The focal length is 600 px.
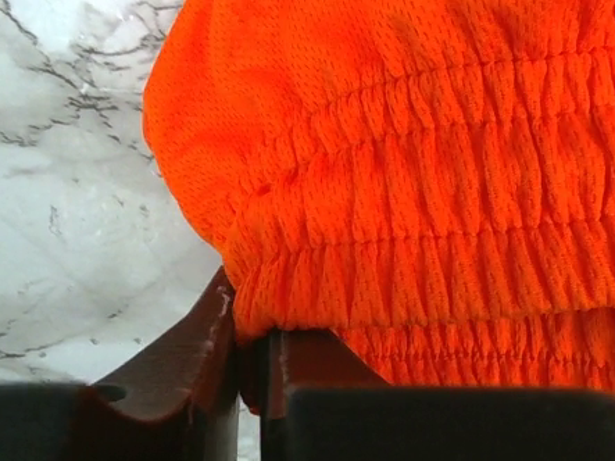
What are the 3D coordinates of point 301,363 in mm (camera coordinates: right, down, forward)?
(-1, 19, 87)

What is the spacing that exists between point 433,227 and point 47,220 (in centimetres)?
13.3

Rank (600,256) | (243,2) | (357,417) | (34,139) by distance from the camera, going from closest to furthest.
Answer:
(357,417)
(600,256)
(243,2)
(34,139)

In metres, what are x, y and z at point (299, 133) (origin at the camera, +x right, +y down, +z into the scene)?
(-0.002, -0.020, 0.124)

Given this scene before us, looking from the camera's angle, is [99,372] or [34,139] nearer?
[34,139]

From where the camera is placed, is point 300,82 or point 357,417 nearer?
point 357,417

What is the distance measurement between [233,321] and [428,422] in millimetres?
76

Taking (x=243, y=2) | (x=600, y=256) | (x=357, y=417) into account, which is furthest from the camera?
(x=243, y=2)

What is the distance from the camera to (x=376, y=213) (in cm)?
11.4

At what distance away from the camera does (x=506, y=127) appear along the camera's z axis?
112mm

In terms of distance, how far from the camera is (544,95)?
112 millimetres

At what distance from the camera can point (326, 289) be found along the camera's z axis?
0.112 metres

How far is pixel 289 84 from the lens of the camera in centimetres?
12.7

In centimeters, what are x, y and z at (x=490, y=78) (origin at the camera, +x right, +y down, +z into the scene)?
(3.5, -2.9, 11.3)

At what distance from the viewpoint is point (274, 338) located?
9.8 cm

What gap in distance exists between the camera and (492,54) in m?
0.114

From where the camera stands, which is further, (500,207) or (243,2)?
(243,2)

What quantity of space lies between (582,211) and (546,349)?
0.074 m

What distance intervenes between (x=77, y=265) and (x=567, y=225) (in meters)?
0.150

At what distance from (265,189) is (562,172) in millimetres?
57

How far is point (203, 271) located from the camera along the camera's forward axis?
0.645 feet

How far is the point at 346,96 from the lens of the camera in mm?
121

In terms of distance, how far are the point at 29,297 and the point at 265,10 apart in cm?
12.9
